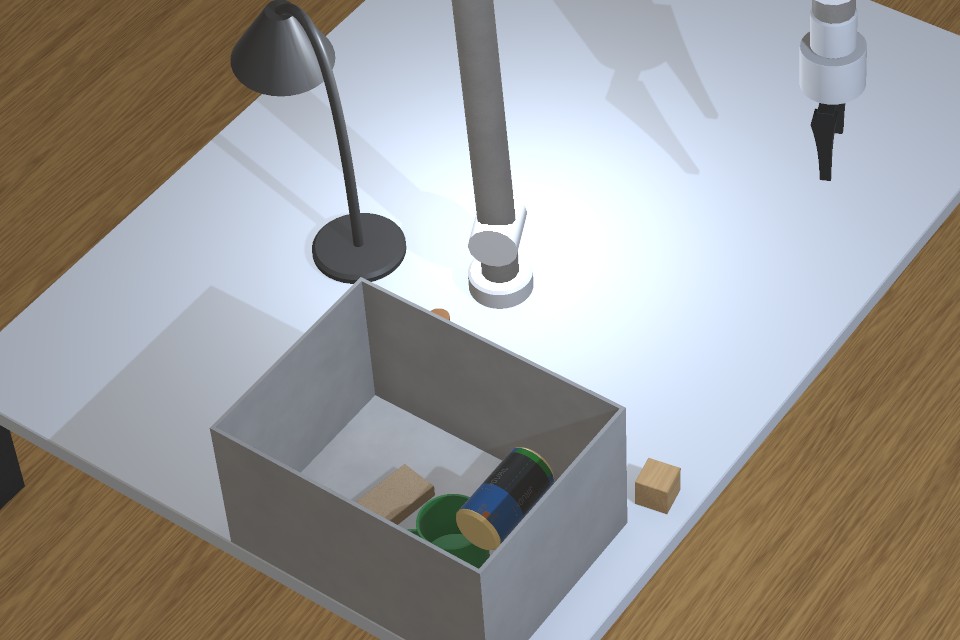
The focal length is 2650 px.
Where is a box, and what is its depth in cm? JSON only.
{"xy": [398, 495], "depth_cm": 335.0}
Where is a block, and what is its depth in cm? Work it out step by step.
Location: (657, 485)
Opposite edges: (650, 508), (665, 463)
Span in the image = √((665 - 650)² + (508 - 463)²) = 47 px
Physical span ≈ 6.1 cm
Distance from the camera = focal length × physical span / span in the image = 2650 × 6.1 / 47 = 343.9 cm
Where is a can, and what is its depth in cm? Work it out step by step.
Location: (504, 498)
Opposite edges: (468, 539), (541, 457)
Span in the image = √((541 - 468)² + (539 - 457)²) = 110 px
Physical span ≈ 13.4 cm
Distance from the camera = focal length × physical span / span in the image = 2650 × 13.4 / 110 = 322.8 cm
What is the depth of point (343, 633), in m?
4.238
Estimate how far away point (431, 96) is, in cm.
389.5
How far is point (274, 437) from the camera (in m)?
3.314
